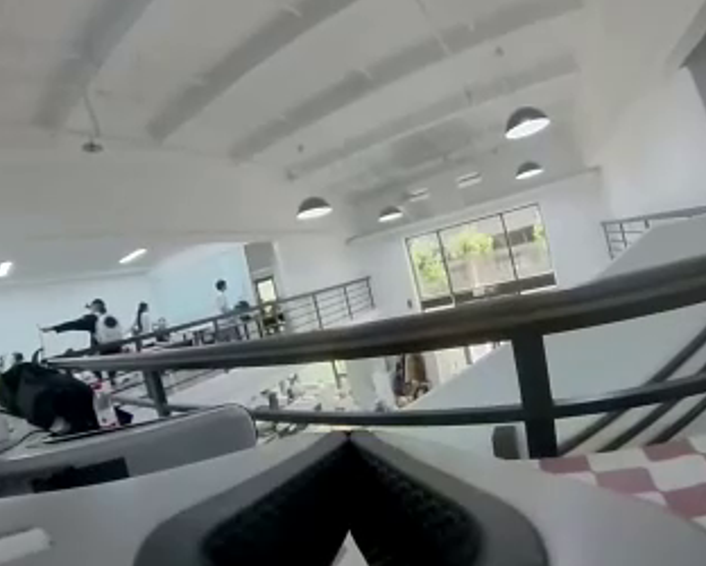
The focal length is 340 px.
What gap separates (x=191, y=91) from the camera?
3.26m

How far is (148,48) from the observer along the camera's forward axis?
2.43 meters

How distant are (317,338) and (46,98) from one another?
149.12 inches

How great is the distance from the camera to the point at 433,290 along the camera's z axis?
18.042 ft

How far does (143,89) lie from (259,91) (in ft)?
4.24

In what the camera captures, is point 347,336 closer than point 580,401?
No

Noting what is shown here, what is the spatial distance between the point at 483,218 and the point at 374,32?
3201 mm

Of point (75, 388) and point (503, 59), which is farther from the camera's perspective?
point (503, 59)

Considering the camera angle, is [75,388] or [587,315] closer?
[587,315]

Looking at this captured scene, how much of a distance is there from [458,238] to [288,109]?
3203 mm

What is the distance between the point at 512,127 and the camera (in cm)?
307.2

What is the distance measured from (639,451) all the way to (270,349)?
82.3 centimetres

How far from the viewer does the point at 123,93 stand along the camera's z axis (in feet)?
9.37

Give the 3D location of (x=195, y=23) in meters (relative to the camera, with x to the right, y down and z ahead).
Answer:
(-1.382, -2.237, 2.378)

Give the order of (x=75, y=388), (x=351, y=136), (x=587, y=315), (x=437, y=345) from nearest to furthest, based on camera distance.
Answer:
(x=587, y=315) < (x=437, y=345) < (x=75, y=388) < (x=351, y=136)

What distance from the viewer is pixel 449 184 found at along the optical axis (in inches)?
212.52

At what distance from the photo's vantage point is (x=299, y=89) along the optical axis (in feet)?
12.40

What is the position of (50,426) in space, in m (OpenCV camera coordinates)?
(-1.081, 0.536, 0.966)

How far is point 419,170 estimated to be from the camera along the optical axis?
555.9cm

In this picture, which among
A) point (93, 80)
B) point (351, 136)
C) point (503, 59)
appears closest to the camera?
point (93, 80)

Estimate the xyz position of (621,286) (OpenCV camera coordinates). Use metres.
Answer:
(0.463, 0.012, 0.509)

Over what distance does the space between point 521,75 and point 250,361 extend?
491.3 cm

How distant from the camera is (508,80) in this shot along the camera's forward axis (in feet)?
13.03
